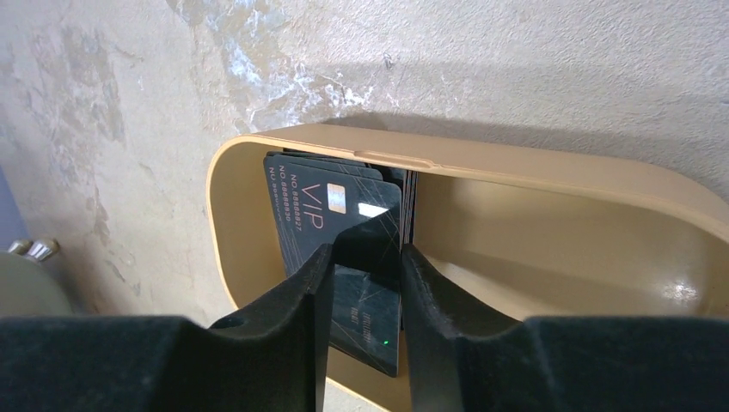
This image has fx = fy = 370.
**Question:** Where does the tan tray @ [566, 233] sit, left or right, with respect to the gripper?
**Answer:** The tan tray @ [566, 233]? right.

